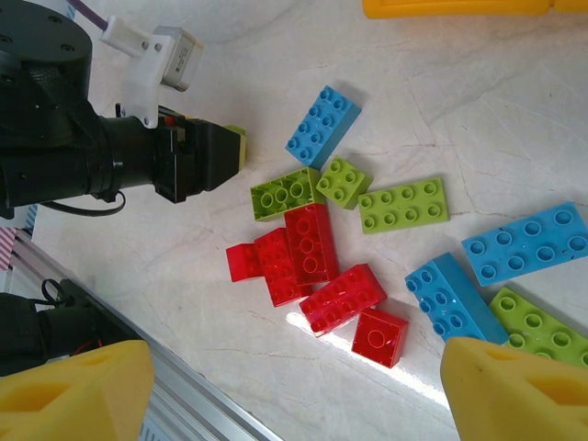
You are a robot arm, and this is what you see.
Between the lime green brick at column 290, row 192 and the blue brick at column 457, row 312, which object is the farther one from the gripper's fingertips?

the lime green brick

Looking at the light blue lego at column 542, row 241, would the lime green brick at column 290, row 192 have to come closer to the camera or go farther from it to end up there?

closer

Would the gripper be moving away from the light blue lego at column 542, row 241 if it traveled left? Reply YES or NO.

YES

